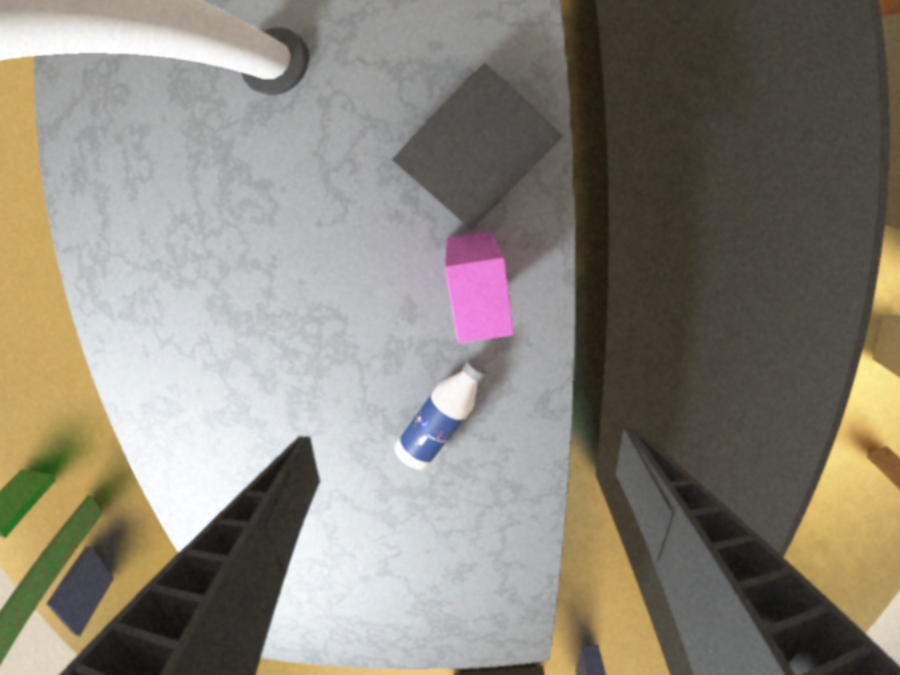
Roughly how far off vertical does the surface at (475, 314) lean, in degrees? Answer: 90
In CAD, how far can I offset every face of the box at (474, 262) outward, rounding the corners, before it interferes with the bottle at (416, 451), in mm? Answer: 82
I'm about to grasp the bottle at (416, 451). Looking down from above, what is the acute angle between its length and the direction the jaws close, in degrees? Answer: 55
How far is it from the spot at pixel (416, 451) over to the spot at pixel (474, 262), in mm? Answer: 318
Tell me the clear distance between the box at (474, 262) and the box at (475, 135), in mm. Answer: 12
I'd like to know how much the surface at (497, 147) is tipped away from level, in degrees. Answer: 0
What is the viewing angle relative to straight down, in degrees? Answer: 23
